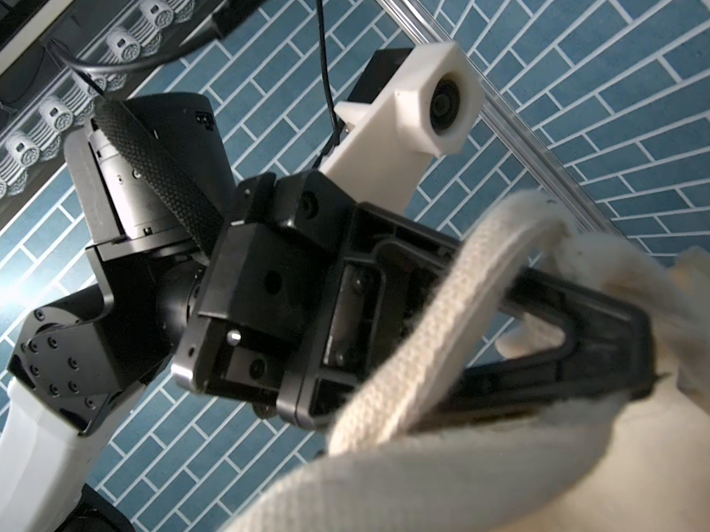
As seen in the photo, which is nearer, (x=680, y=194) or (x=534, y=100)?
(x=680, y=194)

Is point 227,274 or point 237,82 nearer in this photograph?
point 227,274

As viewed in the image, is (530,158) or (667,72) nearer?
(667,72)

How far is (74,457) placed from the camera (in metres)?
0.217

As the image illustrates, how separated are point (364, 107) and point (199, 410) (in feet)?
2.094

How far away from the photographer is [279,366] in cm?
11.0

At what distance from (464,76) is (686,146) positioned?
19.28 inches

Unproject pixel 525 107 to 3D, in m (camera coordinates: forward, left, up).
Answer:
(0.607, -0.282, 0.247)

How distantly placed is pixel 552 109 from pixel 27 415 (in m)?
0.691

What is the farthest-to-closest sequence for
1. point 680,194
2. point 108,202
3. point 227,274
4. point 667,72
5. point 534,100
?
point 534,100 → point 680,194 → point 667,72 → point 108,202 → point 227,274

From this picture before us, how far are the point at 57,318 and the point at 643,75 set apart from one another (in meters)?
0.597

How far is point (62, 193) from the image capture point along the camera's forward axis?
1.993ft

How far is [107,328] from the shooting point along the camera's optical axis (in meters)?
0.170

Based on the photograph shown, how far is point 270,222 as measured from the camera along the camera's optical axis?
0.104 metres

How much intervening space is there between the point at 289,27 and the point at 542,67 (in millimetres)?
419

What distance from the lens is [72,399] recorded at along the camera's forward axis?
7.52 inches

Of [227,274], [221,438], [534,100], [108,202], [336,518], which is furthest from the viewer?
[221,438]

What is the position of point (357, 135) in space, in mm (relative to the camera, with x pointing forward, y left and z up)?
(135, -1, 46)

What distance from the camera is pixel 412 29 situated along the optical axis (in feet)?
2.086

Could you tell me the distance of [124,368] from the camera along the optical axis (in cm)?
17.5

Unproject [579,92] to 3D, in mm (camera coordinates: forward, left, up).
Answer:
(512, -311, 228)

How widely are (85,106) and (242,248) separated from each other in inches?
27.80

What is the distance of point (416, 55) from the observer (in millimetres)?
137
